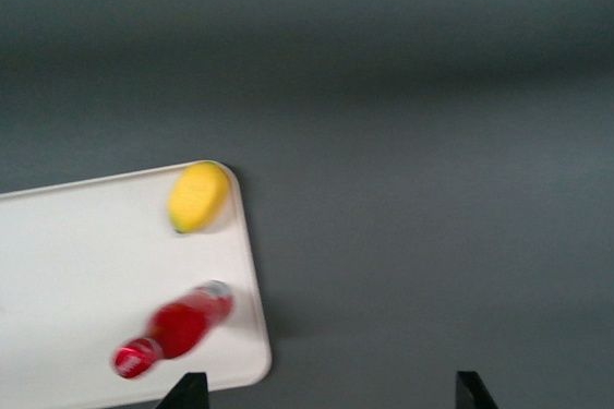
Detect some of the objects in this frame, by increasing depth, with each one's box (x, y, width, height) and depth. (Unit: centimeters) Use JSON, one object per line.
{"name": "red bottle", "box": [113, 280, 120, 98], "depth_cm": 35.9}
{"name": "yellow mango", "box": [167, 161, 63, 72], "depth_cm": 43.4}

